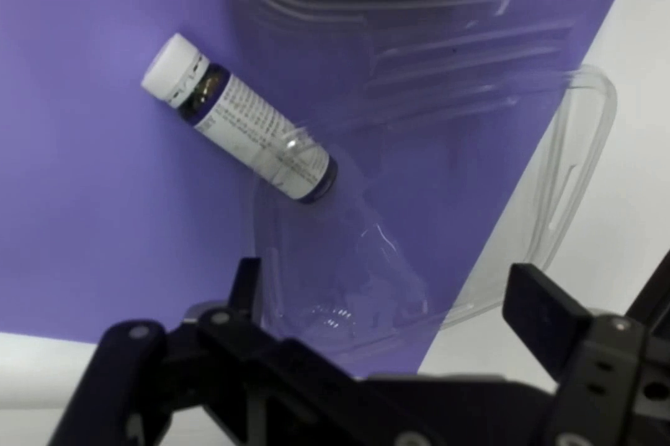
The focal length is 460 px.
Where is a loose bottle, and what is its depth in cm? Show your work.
Location: (249, 124)
Opposite edges: (156, 56), (326, 189)
Size in the image = √((326 - 156)² + (189 - 56)²) = 216 px
Physical size ≈ 8.0 cm
Depth = focal length × physical size / size in the image = 460 × 8.0 / 216 = 17.0 cm
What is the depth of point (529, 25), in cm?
22.1
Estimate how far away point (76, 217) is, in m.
0.178
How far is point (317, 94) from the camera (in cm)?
19.5
